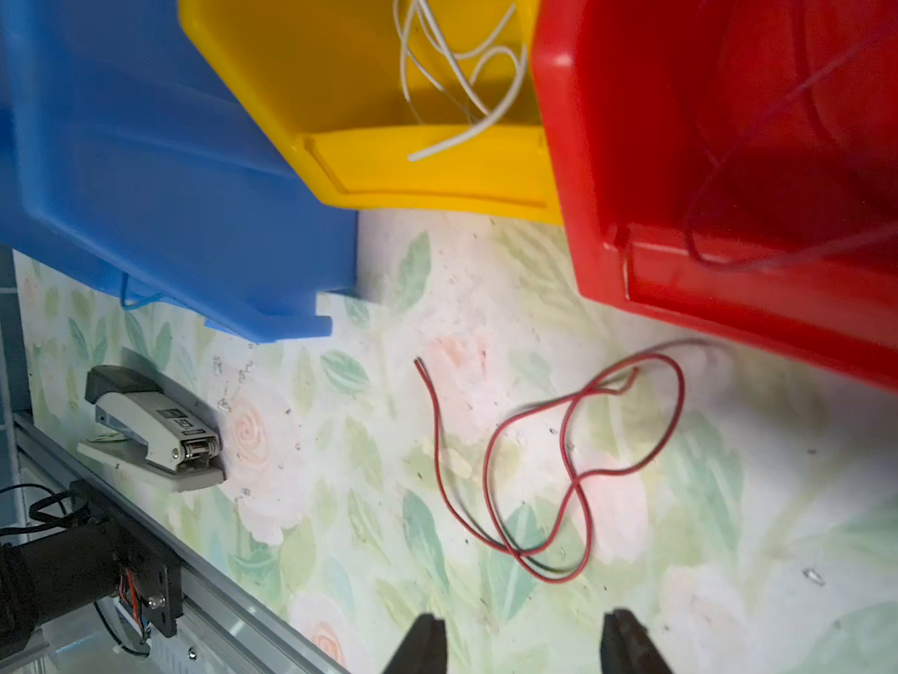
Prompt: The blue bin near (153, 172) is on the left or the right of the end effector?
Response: left

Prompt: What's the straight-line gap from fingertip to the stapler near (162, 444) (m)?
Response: 0.302 m

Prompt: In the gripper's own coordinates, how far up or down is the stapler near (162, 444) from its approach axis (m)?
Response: 0.083 m down

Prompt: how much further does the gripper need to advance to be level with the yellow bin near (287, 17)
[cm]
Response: 11.5 cm

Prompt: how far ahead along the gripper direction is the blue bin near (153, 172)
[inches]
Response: 3.2 in

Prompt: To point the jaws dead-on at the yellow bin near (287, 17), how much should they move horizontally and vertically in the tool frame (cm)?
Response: 7.4 cm left and 11.8 cm up

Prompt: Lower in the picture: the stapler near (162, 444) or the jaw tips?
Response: the jaw tips

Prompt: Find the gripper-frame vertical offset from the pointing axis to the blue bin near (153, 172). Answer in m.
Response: 0.077 m up

